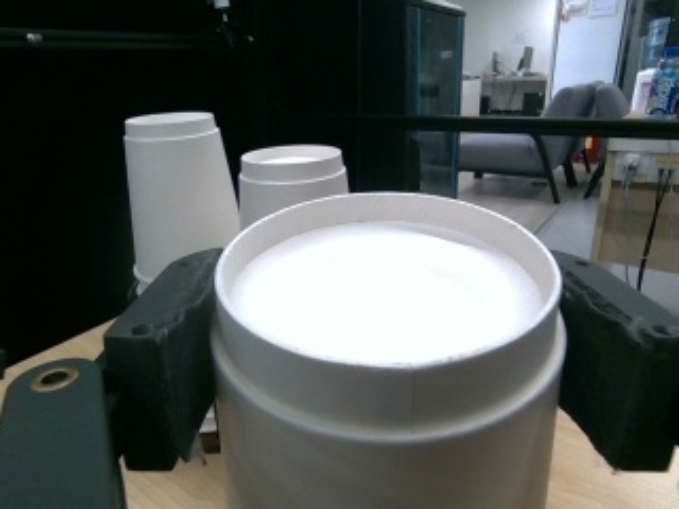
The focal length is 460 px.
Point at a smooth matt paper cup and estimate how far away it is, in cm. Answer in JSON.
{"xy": [389, 338], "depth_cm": 7.8}
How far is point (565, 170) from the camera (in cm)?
372.0
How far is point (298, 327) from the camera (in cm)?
8.1
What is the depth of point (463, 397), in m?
0.064
